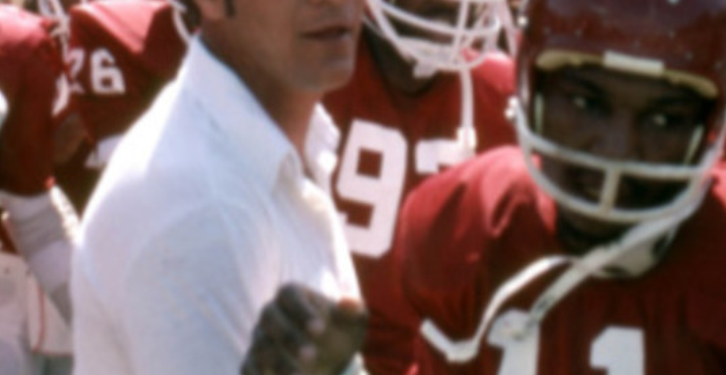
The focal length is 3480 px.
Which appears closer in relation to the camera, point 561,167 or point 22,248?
point 561,167

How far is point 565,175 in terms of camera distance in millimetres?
4189

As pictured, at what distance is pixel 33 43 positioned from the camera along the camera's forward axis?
8.30 m

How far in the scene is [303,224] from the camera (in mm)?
4157

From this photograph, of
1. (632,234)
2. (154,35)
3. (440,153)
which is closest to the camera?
(632,234)

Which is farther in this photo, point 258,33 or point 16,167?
point 16,167

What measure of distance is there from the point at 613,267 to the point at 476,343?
0.19 m

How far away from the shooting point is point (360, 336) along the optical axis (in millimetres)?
3686

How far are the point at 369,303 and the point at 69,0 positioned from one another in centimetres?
474

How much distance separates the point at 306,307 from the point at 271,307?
0.04 m

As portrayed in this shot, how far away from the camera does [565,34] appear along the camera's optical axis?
4269mm

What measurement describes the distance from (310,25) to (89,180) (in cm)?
568

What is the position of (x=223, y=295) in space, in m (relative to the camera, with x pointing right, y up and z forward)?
(-0.15, -0.12, 3.72)

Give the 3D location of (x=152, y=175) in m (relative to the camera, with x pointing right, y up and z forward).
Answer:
(-0.23, 0.01, 3.82)

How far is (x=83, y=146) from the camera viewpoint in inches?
387

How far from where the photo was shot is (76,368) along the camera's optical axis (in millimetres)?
4231

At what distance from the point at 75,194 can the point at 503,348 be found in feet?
18.7

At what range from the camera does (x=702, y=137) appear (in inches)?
168

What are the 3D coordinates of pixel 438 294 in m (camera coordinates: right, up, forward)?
(0.09, -0.13, 4.36)

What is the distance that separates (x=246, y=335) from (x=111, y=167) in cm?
43

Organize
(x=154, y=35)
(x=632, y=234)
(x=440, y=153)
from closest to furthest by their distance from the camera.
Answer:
(x=632, y=234)
(x=440, y=153)
(x=154, y=35)

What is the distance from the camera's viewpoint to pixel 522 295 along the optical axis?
4.26m

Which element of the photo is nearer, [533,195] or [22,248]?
[533,195]
